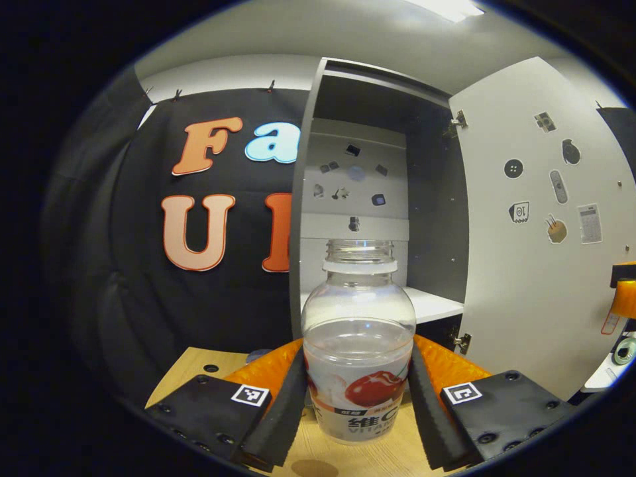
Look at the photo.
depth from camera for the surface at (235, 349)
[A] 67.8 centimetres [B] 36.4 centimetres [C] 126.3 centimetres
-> [A] 67.8 centimetres
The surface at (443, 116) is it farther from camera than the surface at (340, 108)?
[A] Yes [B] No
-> [B] No
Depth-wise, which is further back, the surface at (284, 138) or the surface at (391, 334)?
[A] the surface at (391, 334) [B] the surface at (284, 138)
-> [B] the surface at (284, 138)
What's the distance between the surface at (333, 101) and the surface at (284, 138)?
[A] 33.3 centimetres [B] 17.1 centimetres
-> [A] 33.3 centimetres
